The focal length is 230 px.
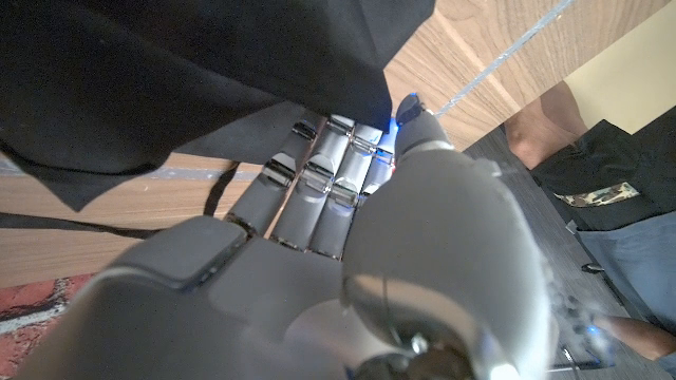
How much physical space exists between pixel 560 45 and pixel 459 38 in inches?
7.90

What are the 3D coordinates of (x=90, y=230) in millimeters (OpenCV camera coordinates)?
(-292, 35, 272)

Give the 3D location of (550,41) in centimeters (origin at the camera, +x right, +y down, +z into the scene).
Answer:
(27.3, -18.9, 30.7)

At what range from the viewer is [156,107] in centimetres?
16.9

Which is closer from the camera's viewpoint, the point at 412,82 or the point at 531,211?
the point at 412,82

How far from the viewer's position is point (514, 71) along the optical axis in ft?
1.097

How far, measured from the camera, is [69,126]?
15.5cm

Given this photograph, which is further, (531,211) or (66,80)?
(531,211)

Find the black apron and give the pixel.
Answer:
(181,86)

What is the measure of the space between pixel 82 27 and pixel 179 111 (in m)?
0.056

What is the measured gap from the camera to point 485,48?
269 mm

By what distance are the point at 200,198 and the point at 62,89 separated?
0.583 feet

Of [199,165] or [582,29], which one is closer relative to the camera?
[199,165]

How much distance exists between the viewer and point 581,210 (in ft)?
2.376

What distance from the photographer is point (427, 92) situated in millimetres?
299

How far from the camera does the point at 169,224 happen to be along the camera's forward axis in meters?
0.331

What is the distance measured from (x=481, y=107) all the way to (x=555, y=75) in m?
0.134

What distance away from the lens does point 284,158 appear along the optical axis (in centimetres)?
10.8
